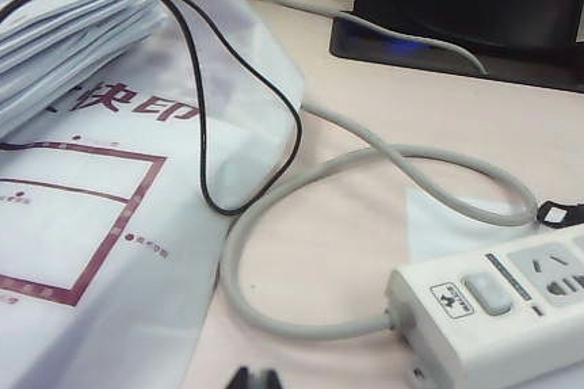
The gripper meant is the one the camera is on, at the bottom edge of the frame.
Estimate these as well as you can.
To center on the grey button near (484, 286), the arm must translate right.
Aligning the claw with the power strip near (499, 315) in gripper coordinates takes 3 inches right and 5 inches down.
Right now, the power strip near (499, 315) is 8 inches from the gripper tips.
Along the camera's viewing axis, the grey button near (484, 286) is 11 inches out.
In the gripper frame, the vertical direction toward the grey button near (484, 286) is down.
